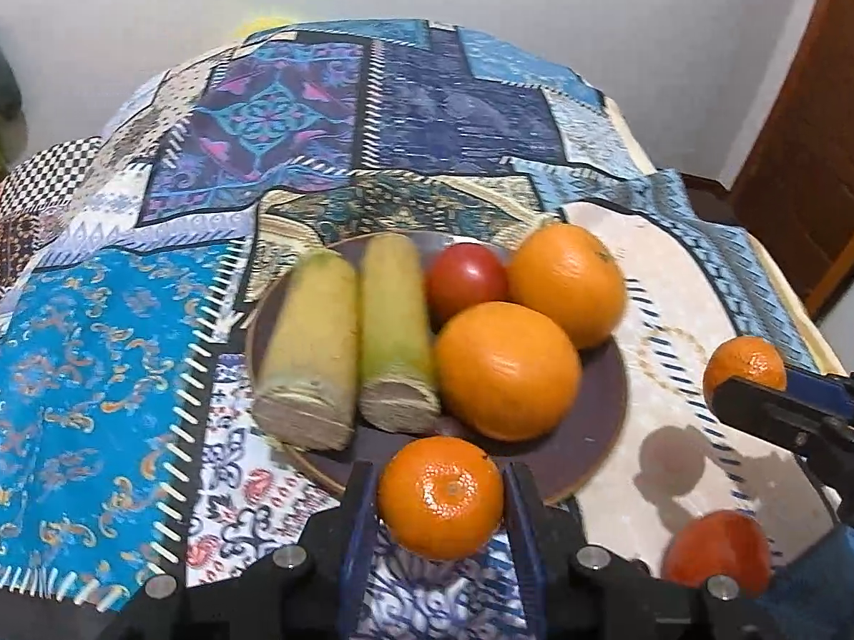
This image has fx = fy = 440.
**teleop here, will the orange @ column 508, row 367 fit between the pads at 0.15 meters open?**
yes

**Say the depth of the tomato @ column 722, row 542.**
0.145 meters

